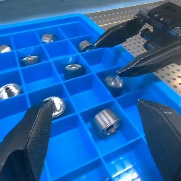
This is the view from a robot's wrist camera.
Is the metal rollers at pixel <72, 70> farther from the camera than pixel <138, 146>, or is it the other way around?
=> The metal rollers at pixel <72, 70> is further away.
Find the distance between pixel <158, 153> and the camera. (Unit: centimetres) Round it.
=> Approximately 8 cm.
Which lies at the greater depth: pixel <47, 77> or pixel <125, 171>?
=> That would be pixel <47, 77>.
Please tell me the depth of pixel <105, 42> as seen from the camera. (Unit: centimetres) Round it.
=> Maybe 21 cm.
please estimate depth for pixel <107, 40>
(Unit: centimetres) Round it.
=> Close to 21 cm.
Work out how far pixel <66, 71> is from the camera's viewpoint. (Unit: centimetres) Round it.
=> Its depth is about 24 cm.
